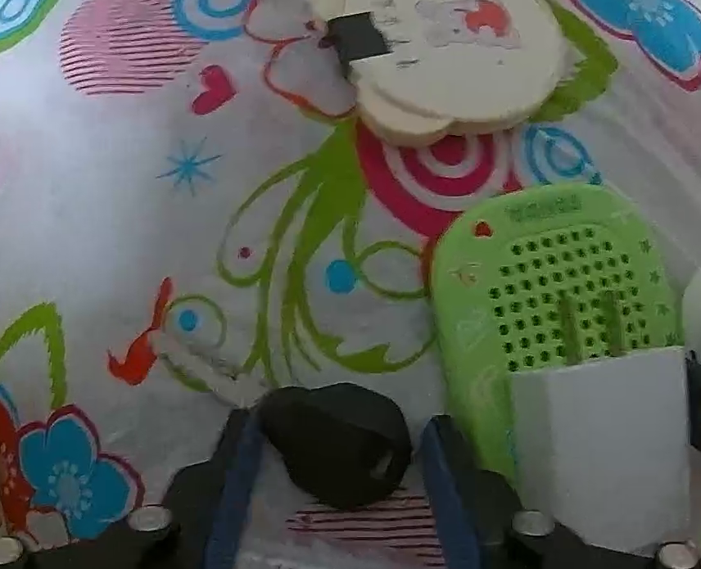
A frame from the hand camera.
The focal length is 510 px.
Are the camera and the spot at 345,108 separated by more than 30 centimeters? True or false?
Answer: False.
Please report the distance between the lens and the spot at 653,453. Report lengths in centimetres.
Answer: 9.4 centimeters.
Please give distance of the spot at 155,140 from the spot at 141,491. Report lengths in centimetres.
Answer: 10.0 centimeters.
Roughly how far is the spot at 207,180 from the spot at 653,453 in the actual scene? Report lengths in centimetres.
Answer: 13.3 centimeters.
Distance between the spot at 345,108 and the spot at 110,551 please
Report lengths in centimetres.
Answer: 12.6 centimeters.
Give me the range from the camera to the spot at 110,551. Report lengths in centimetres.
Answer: 6.3 centimeters.
